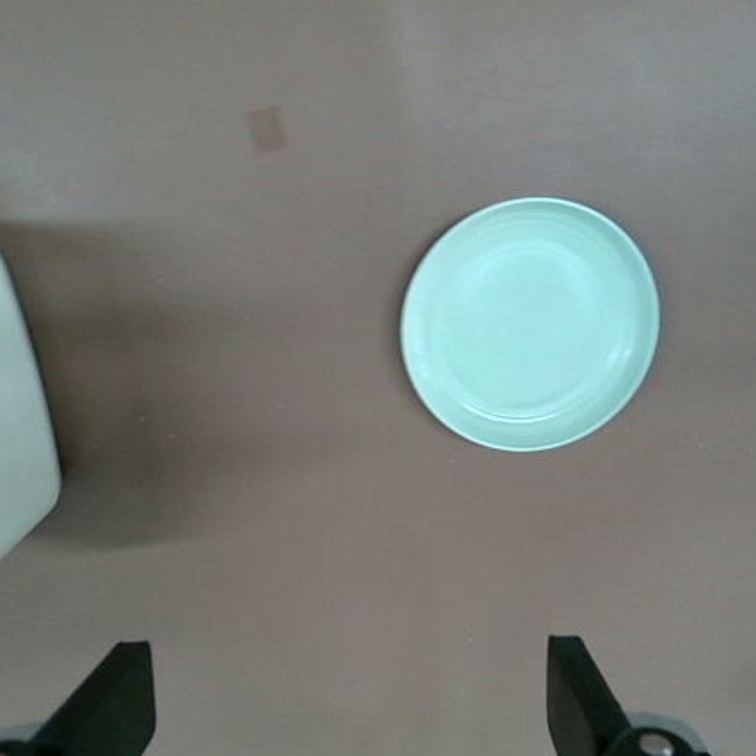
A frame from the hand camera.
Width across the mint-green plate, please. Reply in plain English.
The width across the mint-green plate works out to 7.9 inches.
